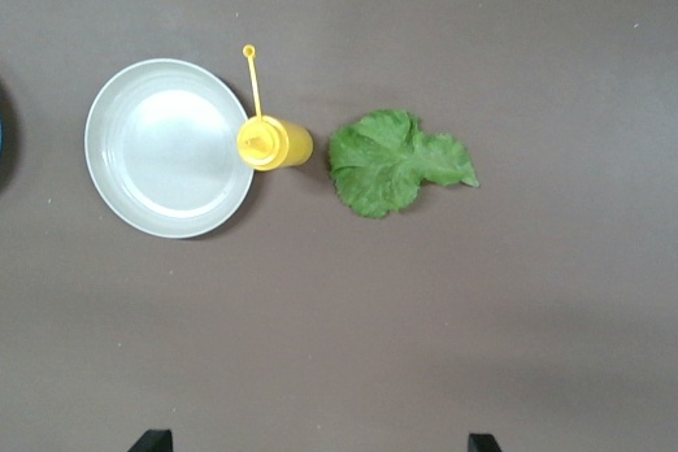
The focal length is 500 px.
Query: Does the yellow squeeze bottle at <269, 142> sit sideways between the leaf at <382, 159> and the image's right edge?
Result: no
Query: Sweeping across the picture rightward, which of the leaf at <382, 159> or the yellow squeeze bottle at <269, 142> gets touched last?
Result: the leaf
